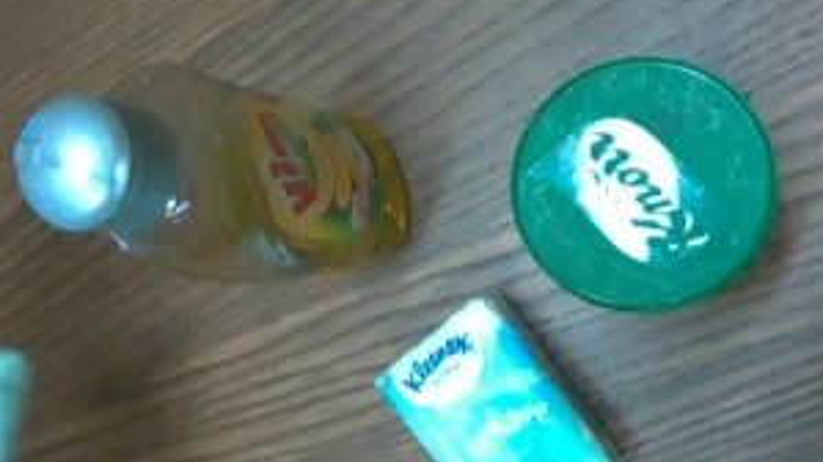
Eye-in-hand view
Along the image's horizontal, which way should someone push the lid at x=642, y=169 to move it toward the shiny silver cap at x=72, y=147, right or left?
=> left
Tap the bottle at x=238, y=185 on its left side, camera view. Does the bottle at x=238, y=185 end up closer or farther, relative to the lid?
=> closer
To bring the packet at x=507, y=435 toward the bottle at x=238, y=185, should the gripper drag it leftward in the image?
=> yes
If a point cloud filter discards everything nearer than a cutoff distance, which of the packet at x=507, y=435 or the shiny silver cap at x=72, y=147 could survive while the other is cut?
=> the packet
